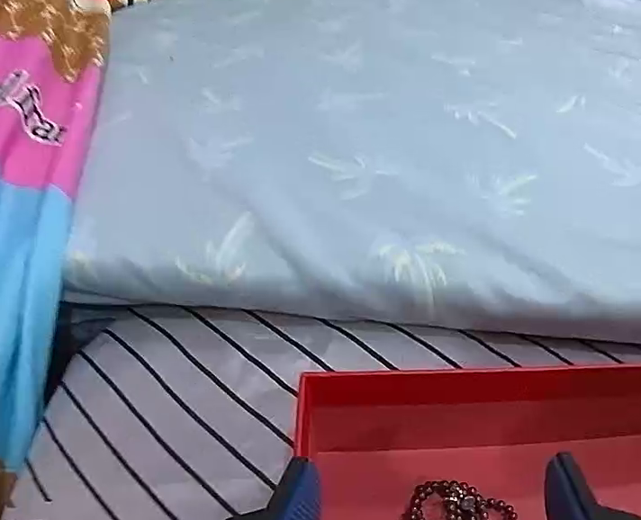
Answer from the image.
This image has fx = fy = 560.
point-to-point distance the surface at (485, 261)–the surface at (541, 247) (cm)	3.1
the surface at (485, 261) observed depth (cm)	23.5
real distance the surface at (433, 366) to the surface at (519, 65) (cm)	30.1
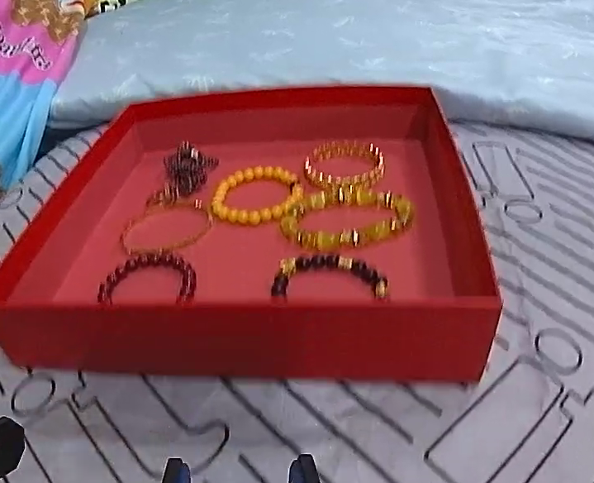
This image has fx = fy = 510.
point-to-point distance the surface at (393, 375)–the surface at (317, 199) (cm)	14.4
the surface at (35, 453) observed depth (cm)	19.9
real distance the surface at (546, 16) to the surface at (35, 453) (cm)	79.9
